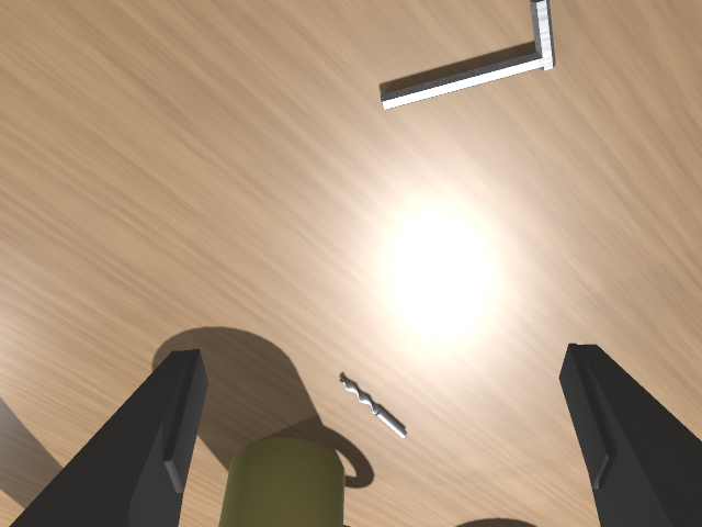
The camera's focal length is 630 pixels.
How far away does the hex key @ (489, 71) sit from the point where this was shot (centimetres)? Answer in a sentence. -> From the lens, the hex key @ (489, 71) is about 20.2 centimetres away.
The hex key @ (489, 71) and pixel (700, 156): distance (centimetres)? Answer in a sentence. -> Measured in 3D, the distance from the hex key @ (489, 71) to pixel (700, 156) is 8.7 centimetres.
Is pixel (364, 360) nearer to the camera than pixel (412, 7), or the other way round? Answer in a sentence. -> When pixel (412, 7) and pixel (364, 360) are compared by distance to the camera, the closer is pixel (412, 7).
When you look at this photo, can you tell me which of the two, pixel (596, 268) or pixel (294, 389), is positioned farther away from the camera that took it? Answer in a sentence. -> For pixel (596, 268) versus pixel (294, 389), the deeper object is pixel (294, 389).
How far do you reckon pixel (361, 428) is from pixel (596, 268) (centimetres)? Answer in a sentence. -> As the crow flies, pixel (361, 428) to pixel (596, 268) is 14.6 centimetres.
